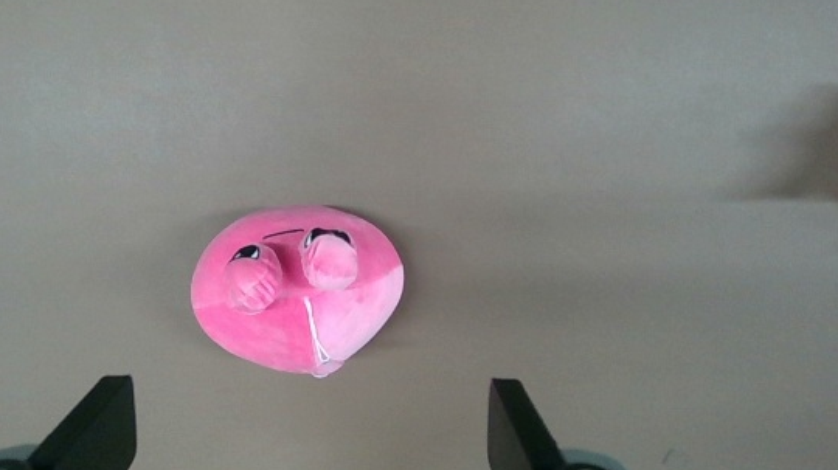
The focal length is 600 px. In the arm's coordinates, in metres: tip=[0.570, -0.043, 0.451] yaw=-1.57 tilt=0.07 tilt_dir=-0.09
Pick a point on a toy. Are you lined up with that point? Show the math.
Toy: pixel (298, 284)
Spot straight below the gripper: (334, 264)
Offset right in the image: about -0.029 m
Offset up in the image: about -0.021 m
Image right, in the arm's axes = (cos(yaw), sin(yaw)) = (cos(-1.57), sin(-1.57)) = (0.001, -1.000)
Image up, in the arm's axes = (-sin(yaw), cos(yaw)) = (1.000, 0.001)
Move = offset right * image right + offset up * image up = -0.029 * (0.001, -1.000) + (-0.021) * (1.000, 0.001) = (-0.021, 0.029) m
Goal = tip + move = (0.570, -0.043) + (-0.021, 0.029) = (0.549, -0.014) m
Distance to move = sqrt((-0.021)^2 + 0.029^2) = 0.036 m
Lined up (within 0.02 m)? 0.036 >= 0.02, so no
